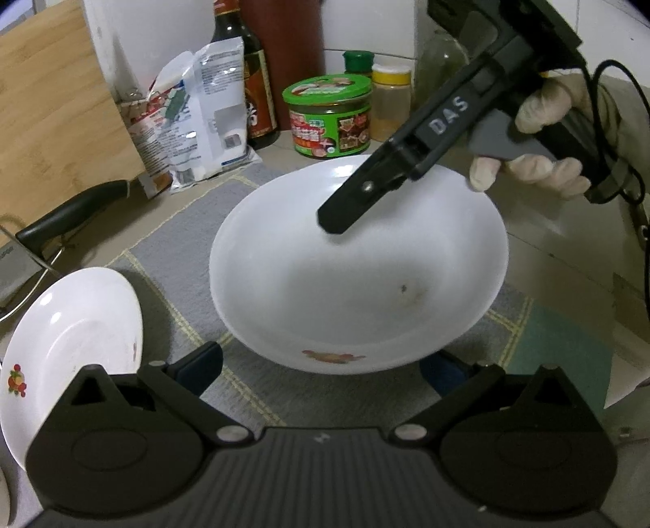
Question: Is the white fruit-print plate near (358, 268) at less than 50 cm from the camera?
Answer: Yes

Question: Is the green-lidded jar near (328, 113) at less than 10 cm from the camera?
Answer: No

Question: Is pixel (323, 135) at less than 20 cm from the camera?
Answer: No

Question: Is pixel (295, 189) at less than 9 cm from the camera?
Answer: No

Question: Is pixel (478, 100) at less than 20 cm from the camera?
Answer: Yes

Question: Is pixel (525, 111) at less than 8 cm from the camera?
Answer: No

